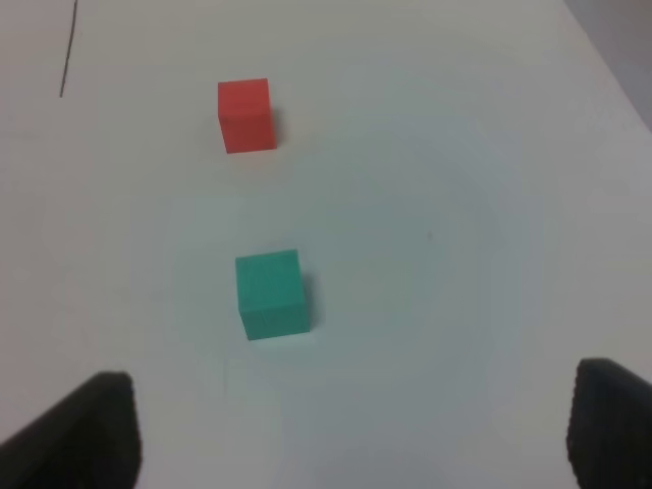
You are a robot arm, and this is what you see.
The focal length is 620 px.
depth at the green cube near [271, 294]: 0.38m
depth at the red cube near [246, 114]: 0.48m
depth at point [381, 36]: 0.62m
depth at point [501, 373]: 0.39m
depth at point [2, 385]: 0.39m
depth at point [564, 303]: 0.42m
